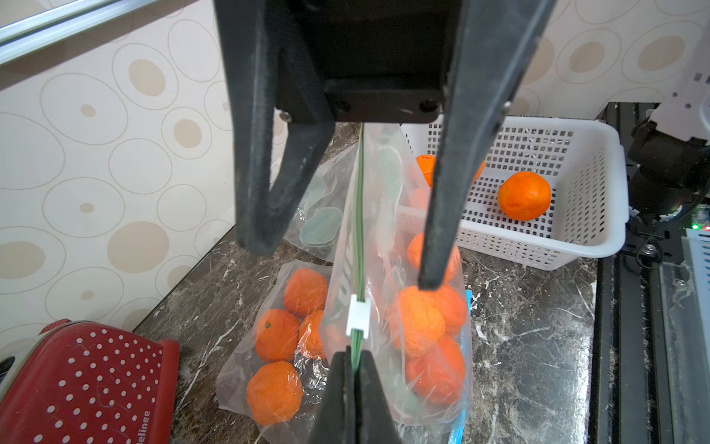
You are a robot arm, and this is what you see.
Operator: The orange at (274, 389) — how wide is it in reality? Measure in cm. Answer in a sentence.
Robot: The orange at (274, 389) is roughly 7.2 cm across.
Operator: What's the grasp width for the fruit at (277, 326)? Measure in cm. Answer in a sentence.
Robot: The span of the fruit at (277, 326) from edge to edge is 6.0 cm.
